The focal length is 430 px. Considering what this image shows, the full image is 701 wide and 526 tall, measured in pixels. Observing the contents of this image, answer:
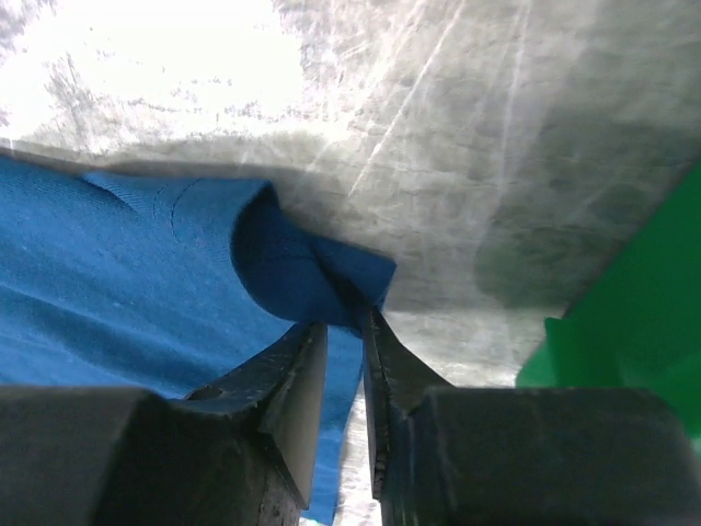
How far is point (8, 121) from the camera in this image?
0.126 metres

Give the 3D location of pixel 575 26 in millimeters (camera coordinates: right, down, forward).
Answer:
(43, -46, 84)

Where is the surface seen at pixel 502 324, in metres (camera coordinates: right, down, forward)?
(0.050, 0.022, 0.150)

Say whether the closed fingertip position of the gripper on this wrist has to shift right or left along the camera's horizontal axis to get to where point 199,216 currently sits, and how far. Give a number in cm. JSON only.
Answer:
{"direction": "left", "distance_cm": 3.7}

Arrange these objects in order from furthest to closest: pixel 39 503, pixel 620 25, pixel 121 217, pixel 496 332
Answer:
pixel 496 332 → pixel 121 217 → pixel 620 25 → pixel 39 503

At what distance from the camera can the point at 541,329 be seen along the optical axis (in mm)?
148

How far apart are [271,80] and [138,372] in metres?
0.141

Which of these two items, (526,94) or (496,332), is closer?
(526,94)

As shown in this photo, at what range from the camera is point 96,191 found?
0.419 feet

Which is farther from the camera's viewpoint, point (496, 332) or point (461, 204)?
point (496, 332)

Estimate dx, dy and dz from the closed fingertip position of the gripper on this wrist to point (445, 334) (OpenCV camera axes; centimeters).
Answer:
(3.7, 0.9, 1.0)

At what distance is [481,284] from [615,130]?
0.059 meters

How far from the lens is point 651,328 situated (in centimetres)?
9.4

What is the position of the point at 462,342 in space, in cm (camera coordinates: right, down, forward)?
(3.9, 3.0, 16.1)

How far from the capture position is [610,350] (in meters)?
0.108

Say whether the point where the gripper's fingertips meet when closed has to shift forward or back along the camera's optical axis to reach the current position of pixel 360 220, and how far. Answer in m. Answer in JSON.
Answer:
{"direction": "back", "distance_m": 0.020}

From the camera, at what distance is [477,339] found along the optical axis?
158mm

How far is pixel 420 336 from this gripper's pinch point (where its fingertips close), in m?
0.033

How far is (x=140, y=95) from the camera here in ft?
0.369

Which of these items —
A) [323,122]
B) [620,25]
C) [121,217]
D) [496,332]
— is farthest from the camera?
[496,332]

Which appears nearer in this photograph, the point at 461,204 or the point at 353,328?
the point at 461,204

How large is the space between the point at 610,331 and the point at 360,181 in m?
0.077

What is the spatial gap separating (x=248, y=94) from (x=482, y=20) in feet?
0.187

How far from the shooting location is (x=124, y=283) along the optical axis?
153mm

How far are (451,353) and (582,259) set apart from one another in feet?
0.207

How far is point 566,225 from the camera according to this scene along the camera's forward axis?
11.7cm
